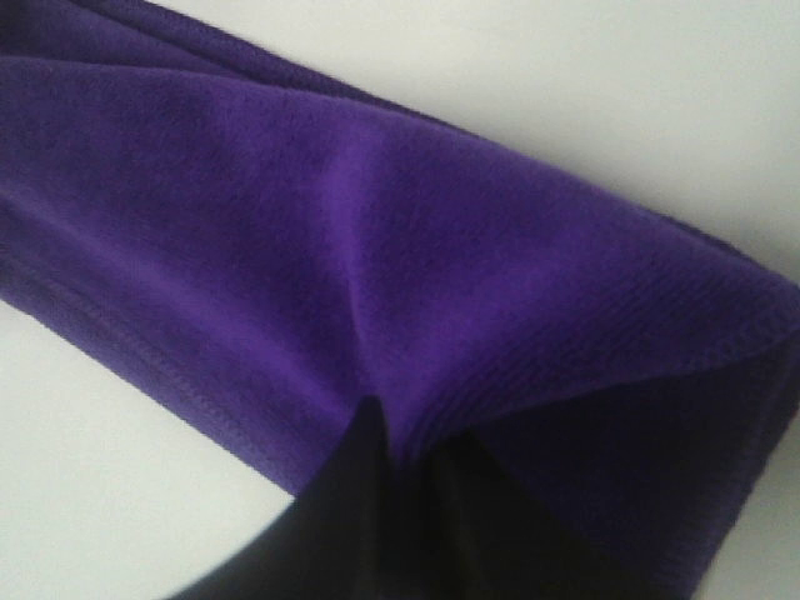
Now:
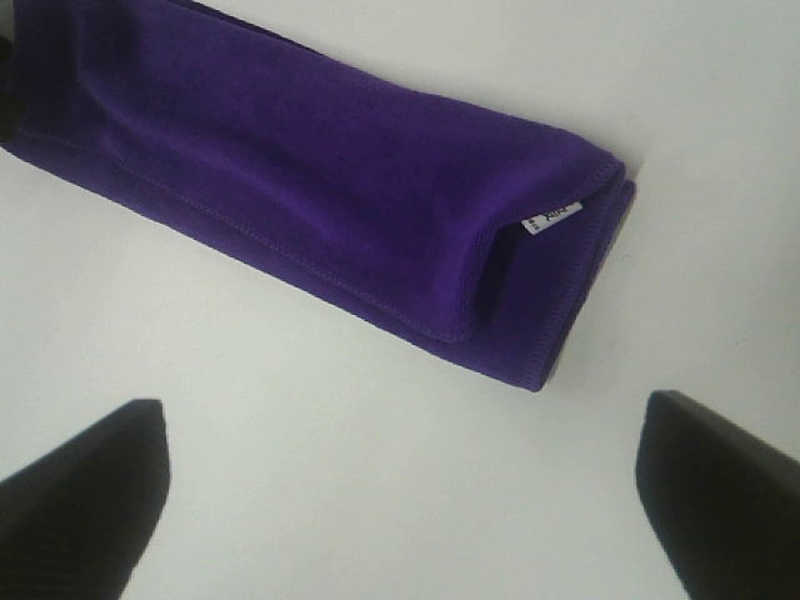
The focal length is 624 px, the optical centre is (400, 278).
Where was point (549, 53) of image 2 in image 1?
[607, 30]
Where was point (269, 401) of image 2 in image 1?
out of view
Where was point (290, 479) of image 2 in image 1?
out of view
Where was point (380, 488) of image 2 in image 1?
out of view
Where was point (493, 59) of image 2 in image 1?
[502, 48]
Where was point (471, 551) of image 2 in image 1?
out of view
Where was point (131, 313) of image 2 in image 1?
out of view
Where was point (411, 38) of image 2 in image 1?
[364, 19]
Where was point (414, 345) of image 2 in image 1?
hidden
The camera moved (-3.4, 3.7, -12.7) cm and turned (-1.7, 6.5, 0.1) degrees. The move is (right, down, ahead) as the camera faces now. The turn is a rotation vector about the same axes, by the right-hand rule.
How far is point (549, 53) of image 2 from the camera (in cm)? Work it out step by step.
Same point in image 1: (607, 30)
Lens distortion: small
Corrected for the turn = (607, 30) rotated by (1.7, -6.5, -0.1) degrees = (533, 16)
Parallax in y = 16 - 53 = -37 px
Pixels from centre = 16 - 278 = -262 px
Depth = (focal length * move down - pixels from centre * move ahead) / parallax = (624 * 3.7 - (-262) * (-12.7)) / (-37) = (2308.8 - 3327.4) / (-37) = -1018.6 / (-37) = 27.5 cm
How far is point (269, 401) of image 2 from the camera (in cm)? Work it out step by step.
Same point in image 1: out of view, so can't triangulate
Depth by eye: about 31.9 cm
